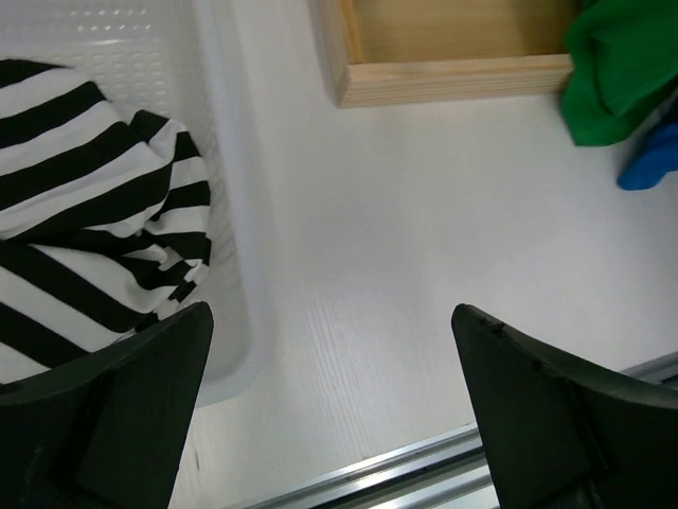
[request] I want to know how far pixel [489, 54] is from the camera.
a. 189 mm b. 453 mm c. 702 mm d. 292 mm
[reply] b
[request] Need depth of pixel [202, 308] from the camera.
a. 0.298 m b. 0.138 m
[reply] b
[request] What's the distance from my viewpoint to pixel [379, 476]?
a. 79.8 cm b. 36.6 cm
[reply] b
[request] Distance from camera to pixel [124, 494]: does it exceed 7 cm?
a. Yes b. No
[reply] a
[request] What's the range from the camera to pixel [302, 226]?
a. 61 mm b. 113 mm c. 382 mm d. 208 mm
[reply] c
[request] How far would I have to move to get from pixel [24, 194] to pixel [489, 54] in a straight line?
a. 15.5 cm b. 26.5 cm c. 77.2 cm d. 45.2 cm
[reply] d
